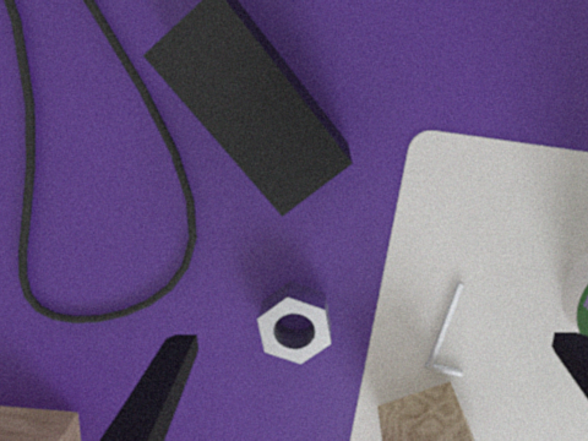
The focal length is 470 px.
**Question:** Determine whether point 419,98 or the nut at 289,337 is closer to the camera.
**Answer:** point 419,98

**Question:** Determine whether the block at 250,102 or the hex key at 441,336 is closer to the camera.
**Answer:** block

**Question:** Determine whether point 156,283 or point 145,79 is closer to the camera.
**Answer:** point 145,79

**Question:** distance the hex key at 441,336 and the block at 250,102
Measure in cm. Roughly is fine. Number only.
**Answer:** 15

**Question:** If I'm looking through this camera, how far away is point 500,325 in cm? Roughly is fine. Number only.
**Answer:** 23

